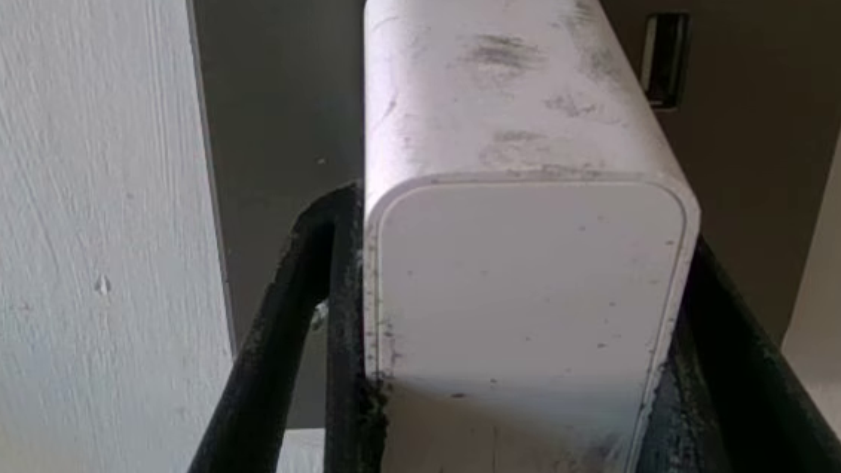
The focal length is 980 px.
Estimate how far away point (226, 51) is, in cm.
12.6
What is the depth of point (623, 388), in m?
0.102
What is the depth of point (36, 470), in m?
0.172
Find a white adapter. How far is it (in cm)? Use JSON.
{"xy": [529, 244], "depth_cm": 9.1}
